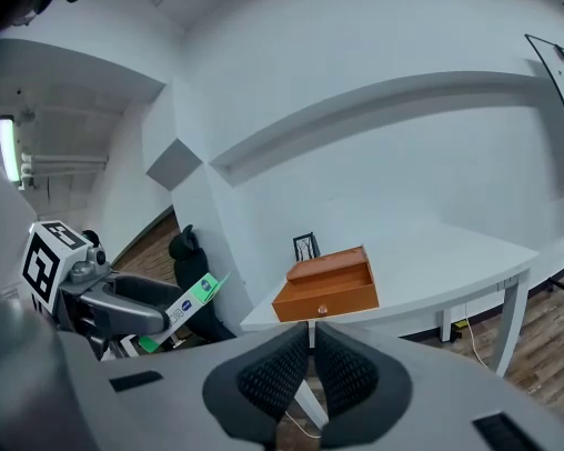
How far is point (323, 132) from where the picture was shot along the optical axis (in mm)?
869

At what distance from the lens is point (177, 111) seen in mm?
880

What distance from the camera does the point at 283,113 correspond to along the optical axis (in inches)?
30.97

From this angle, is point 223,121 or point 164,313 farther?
point 223,121

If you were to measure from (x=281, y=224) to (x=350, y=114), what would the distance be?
0.76m

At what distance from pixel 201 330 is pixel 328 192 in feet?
3.71

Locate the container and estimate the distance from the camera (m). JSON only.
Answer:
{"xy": [329, 283], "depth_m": 0.460}

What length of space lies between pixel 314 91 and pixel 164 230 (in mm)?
1725

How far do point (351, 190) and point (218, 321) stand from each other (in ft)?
3.49

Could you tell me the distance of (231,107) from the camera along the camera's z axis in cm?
89.8

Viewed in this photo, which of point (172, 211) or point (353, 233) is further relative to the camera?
point (172, 211)

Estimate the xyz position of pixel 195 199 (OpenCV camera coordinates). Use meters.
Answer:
(-0.563, -0.173, 1.066)

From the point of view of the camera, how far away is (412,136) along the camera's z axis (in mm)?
676

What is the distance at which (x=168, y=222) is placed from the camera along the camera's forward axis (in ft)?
5.00

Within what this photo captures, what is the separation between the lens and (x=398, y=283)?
0.34 metres

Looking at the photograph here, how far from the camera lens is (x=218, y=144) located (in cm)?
96.4

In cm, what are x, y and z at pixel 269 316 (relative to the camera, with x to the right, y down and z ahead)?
(-4.2, 25.5, 44.1)

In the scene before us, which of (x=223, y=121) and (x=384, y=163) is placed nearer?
(x=384, y=163)
